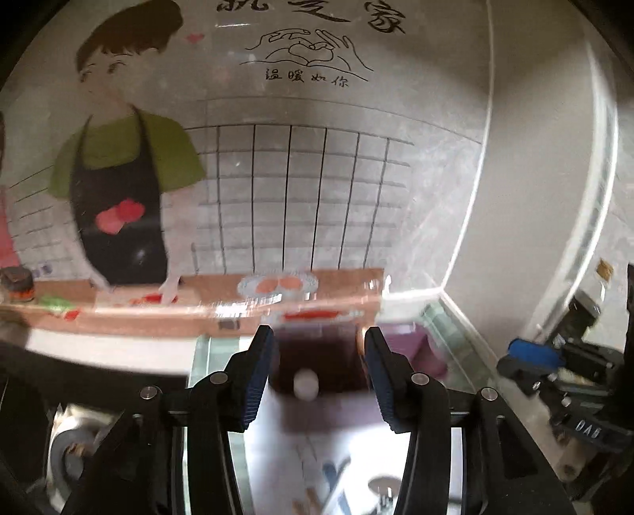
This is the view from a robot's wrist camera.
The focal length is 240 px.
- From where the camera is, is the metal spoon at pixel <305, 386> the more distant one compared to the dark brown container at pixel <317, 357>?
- no
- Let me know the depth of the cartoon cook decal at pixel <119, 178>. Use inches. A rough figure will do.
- 8 inches.
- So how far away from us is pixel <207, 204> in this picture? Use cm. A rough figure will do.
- 26 centimetres or so.
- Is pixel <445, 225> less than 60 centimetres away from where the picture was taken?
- yes
